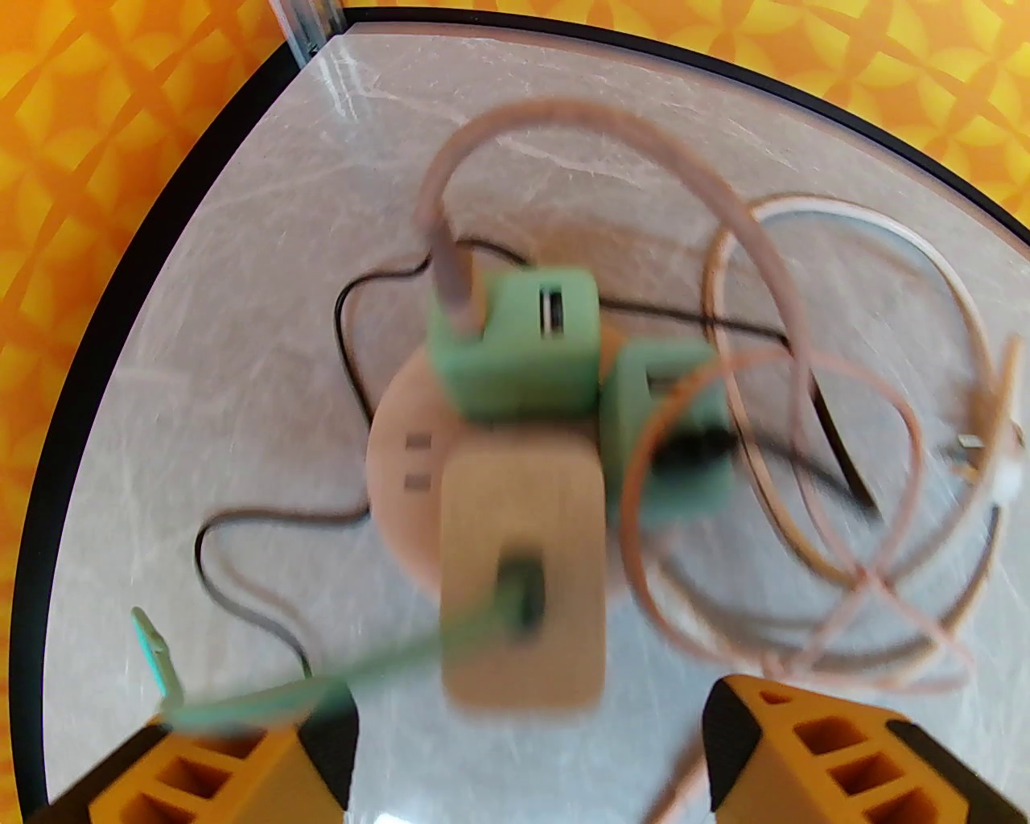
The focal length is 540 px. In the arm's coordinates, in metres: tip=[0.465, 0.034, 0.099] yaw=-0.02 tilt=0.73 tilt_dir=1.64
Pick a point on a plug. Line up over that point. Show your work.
Plug: pixel (522, 572)
Spot straight below the gripper: (488, 675)
Gap right in the picture ≈ 0.007 m
Gap up in the picture ≈ 0.020 m
Picture right, in the arm's axes = (cos(yaw), sin(yaw)) = (cos(-0.02), sin(-0.02)) = (1.000, -0.020)
Picture up, in the arm's axes = (-sin(yaw), cos(yaw)) = (0.020, 1.000)
Move = gap right × picture right + gap up × picture up = 0.007 × (1.000, -0.020) + 0.020 × (0.020, 1.000) = (0.007, 0.020) m
New position = tip + move = (0.465, 0.034) + (0.007, 0.020) = (0.472, 0.054) m
Distance to move = √(0.007² + 0.020²) = 0.021 m
Already lined up (within 0.02 m)? 0.021 ≥ 0.02, so no
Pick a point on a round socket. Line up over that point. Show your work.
Round socket: pixel (393, 483)
Spot straight below the gripper: (488, 675)
Gap right in the picture ≈ -0.034 m
Gap up in the picture ≈ 0.046 m
Picture right, in the arm's axes = (cos(yaw), sin(yaw)) = (cos(-0.02), sin(-0.02)) = (1.000, -0.020)
Picture up, in the arm's axes = (-sin(yaw), cos(yaw)) = (0.020, 1.000)
Move = gap right × picture right + gap up × picture up = -0.034 × (1.000, -0.020) + 0.046 × (0.020, 1.000) = (-0.033, 0.047) m
New position = tip + move = (0.465, 0.034) + (-0.033, 0.047) = (0.432, 0.081) m
Distance to move = √((-0.033)² + 0.047²) = 0.057 m
Already lined up (within 0.02 m)? 0.057 ≥ 0.02, so no
